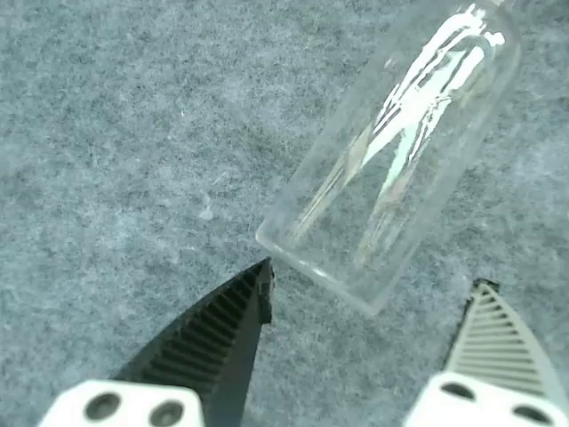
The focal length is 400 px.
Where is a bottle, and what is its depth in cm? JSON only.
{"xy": [391, 151], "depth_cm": 14.0}
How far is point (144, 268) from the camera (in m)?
0.14
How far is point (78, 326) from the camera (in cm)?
13.8
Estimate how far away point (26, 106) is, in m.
0.15
